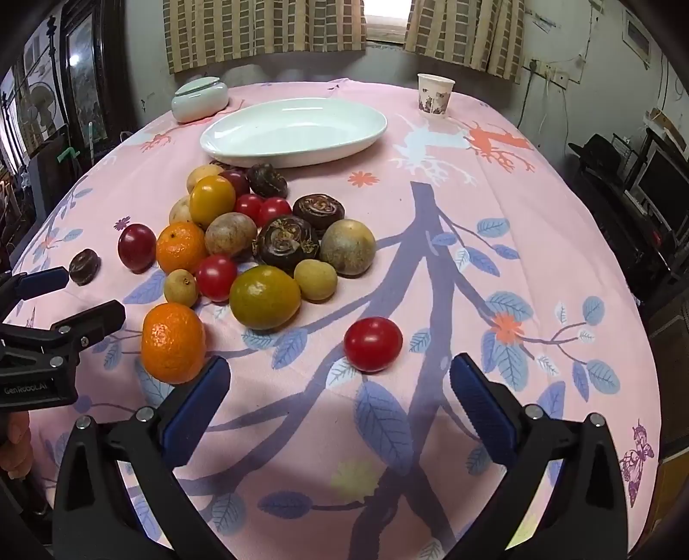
<question>Between the paper cup and the red tomato at x=374, y=339, which is wider in real life?</question>
<answer>The paper cup.</answer>
<question>Down or up: in the picture, where is the orange at x=173, y=335 compared with the white plate at x=307, y=131?</question>
<answer>Down.</answer>
<question>Is the paper cup located up or down from the orange at x=173, y=335, as seen in the picture?</question>
<answer>Up.</answer>
<question>Getting the white plate at x=307, y=131 to the orange at x=173, y=335 means moving it which way on screen, right or left?</question>
<answer>Left.</answer>
<question>To end up at the white plate at x=307, y=131, does the orange at x=173, y=335 have to move farther from the camera or closer to it?</question>
<answer>Farther.</answer>
<question>Moving the red tomato at x=374, y=339 horizontally to reach the orange at x=173, y=335: right or left?</question>
<answer>Left.</answer>
<question>Toward the white plate at x=307, y=131, does the red tomato at x=374, y=339 need to move up or down in the image?</question>
<answer>Up.</answer>
<question>With the paper cup as the goal, is the required motion of the orange at x=173, y=335 to the left or to the right in the image?</question>
<answer>Right.</answer>
